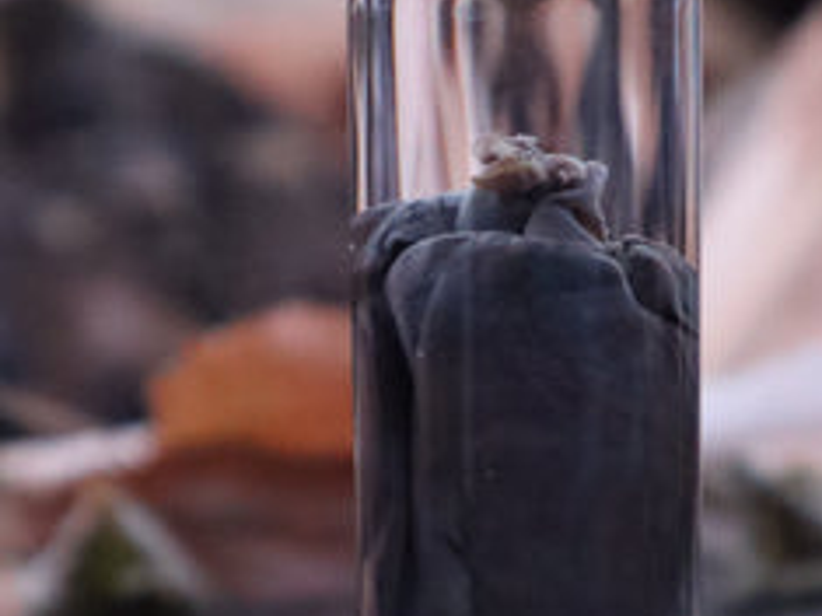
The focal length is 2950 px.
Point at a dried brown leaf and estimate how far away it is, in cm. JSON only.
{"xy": [260, 386], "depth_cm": 31.8}
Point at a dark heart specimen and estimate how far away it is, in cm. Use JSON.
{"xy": [526, 446], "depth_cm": 21.1}
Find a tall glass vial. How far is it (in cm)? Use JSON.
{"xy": [522, 414], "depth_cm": 21.1}
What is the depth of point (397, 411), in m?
0.216
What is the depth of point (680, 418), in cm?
21.8
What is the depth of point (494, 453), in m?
0.211
